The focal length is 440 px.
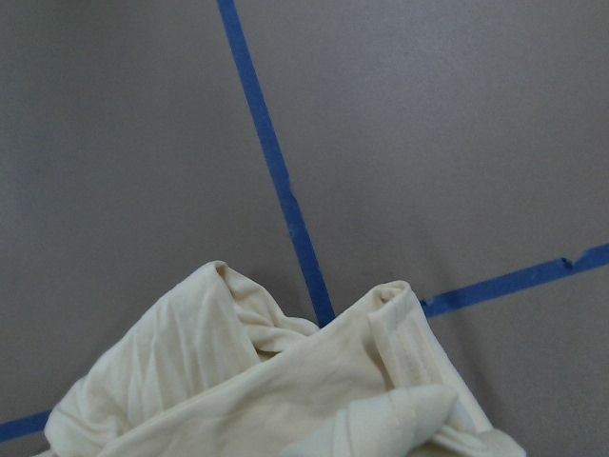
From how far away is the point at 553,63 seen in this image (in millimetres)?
238

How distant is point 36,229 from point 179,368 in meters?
0.130

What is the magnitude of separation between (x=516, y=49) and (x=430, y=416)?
0.198 m

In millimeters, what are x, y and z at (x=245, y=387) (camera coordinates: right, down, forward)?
(-32, 84, 232)

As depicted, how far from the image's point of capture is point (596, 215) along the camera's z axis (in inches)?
8.89

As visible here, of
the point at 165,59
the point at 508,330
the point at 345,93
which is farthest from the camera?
the point at 165,59

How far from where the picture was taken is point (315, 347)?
0.228 metres

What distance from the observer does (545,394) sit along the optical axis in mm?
220

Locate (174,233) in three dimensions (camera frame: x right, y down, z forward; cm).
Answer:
(-7.8, 0.4, 26.1)

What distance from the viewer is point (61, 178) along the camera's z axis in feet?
0.905

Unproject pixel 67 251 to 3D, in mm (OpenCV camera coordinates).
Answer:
(-146, 15, 270)

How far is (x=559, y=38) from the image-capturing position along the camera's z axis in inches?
9.40

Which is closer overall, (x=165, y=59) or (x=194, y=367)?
(x=194, y=367)

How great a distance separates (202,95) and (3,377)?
211 millimetres

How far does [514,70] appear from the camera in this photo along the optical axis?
240 millimetres

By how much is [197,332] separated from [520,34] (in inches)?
9.43

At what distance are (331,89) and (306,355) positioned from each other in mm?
150

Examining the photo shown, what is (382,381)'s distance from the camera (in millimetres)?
223

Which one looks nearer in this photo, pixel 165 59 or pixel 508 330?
pixel 508 330

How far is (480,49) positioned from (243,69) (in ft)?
0.448

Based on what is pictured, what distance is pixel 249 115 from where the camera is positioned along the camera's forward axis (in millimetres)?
261

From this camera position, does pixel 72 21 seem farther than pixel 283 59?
Yes

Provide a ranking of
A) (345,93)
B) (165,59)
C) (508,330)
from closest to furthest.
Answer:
(508,330) < (345,93) < (165,59)
